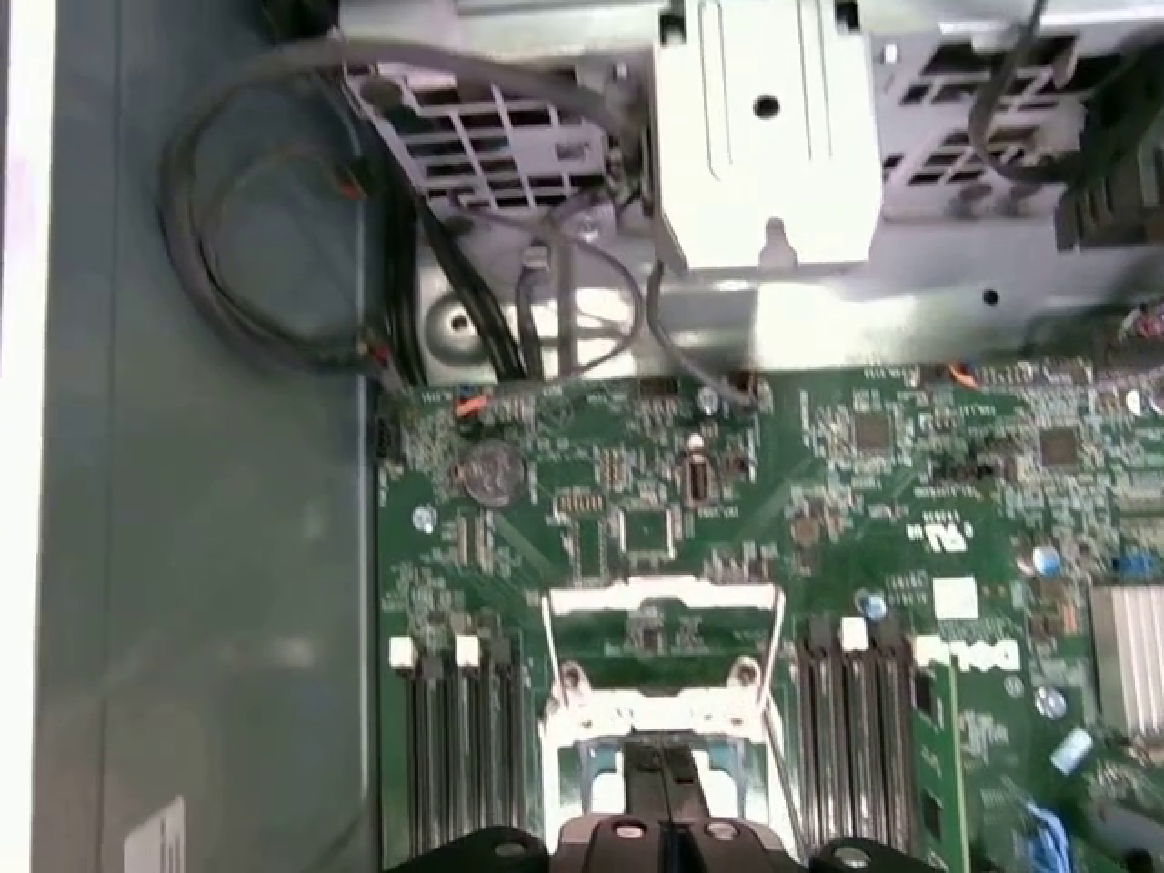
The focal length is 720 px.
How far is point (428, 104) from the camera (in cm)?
18.3
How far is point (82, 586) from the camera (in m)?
0.113
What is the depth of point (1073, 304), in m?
0.243
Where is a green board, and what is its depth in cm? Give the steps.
Position in the image: (912, 490)
Edges: (381, 616), (1088, 616)
Apparent size = 1088 - 381 = 707 px
Actual size ~ 22.4 cm
Distance from the camera = focal length * actual size / apparent size = 720 * 22.4 / 707 = 22.8 cm
